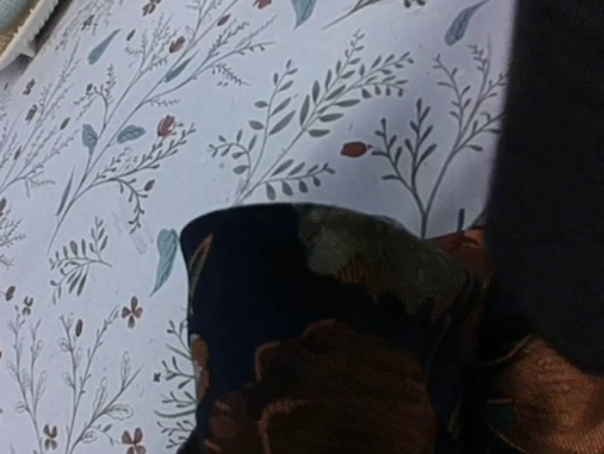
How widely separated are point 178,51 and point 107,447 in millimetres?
195

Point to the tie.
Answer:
(324, 425)

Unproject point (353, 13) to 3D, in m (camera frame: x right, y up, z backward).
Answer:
(0.021, 0.088, -0.182)

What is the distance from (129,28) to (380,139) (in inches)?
8.03

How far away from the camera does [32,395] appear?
0.21 m

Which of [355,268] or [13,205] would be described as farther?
[13,205]

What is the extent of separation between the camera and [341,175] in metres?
0.16

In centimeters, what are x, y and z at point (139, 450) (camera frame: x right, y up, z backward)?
(-6.4, -8.8, -16.7)

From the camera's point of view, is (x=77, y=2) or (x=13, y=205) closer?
(x=13, y=205)

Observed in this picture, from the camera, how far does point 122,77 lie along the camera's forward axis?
0.26 m

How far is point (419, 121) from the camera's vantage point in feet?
0.50

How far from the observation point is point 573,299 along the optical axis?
0.110ft

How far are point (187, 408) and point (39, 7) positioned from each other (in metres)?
0.32

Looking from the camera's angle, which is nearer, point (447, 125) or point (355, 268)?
point (355, 268)

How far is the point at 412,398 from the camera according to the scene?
0.213ft

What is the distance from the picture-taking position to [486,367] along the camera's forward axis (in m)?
0.10

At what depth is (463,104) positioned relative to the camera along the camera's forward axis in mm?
146

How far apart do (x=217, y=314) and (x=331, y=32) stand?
0.492 feet
